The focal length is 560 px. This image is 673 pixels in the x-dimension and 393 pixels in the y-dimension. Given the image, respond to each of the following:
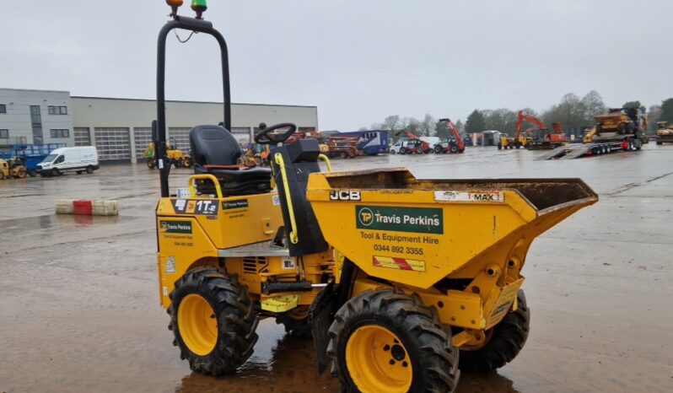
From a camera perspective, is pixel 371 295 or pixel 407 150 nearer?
pixel 371 295

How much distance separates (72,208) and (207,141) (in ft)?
40.1

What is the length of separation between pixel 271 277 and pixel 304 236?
0.54 m

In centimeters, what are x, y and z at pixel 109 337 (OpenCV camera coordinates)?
(-220, 136, 542)

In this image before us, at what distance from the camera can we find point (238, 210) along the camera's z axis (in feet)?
14.8

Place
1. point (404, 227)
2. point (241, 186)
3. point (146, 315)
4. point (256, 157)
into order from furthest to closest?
1. point (256, 157)
2. point (146, 315)
3. point (241, 186)
4. point (404, 227)

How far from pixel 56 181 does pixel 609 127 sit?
3457 centimetres

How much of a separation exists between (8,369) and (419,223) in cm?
375

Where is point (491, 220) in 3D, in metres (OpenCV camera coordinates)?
(0.81, 0.13, 2.94)

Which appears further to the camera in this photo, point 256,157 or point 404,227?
point 256,157

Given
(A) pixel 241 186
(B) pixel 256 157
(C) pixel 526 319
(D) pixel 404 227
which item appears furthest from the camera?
(B) pixel 256 157

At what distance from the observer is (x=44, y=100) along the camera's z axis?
57.6 meters

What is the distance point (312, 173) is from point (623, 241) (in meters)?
6.73

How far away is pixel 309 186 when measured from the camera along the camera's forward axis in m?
3.59

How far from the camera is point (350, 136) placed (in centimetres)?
5238

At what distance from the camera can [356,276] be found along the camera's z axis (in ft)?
12.3

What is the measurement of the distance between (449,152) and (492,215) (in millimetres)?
50979

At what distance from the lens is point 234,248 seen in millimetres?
4449

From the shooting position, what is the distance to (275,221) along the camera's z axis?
4.84 meters

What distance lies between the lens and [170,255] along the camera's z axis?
4.74m

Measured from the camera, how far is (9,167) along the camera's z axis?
37.0 meters

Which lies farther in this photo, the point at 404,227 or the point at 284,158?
the point at 284,158

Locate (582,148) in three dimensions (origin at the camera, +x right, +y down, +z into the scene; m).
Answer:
(14.29, -2.77, 32.62)
